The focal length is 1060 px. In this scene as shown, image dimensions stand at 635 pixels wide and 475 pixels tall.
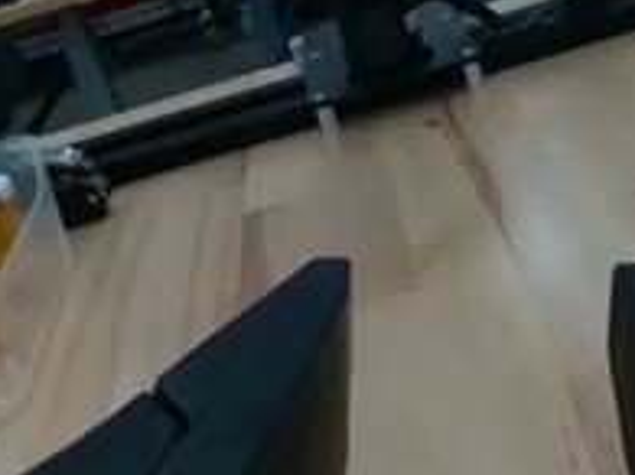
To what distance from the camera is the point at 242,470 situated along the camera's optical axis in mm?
67

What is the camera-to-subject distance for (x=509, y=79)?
2.404 ft

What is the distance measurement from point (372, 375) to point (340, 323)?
1.197ft

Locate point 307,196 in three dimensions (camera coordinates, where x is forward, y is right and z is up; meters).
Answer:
(0.658, -0.005, 0.026)

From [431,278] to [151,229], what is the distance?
235 millimetres

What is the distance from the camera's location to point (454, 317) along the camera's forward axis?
1.575ft

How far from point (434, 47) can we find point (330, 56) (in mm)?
77

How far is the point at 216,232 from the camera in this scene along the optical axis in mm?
648

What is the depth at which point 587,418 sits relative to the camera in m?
0.389

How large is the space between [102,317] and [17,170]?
13.8 centimetres

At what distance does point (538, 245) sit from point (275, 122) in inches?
12.06

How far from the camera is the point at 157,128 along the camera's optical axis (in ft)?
2.699

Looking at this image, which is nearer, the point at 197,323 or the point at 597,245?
the point at 597,245

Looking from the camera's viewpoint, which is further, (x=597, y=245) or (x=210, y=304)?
(x=210, y=304)

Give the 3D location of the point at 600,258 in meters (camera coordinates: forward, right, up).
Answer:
(0.483, 0.132, -0.010)

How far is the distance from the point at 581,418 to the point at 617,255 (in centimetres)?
11.6

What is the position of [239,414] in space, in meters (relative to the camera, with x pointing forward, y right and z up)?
(0.074, -0.005, -0.012)

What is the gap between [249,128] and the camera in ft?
2.537

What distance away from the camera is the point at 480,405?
1.370 ft

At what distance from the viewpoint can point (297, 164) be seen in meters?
0.711
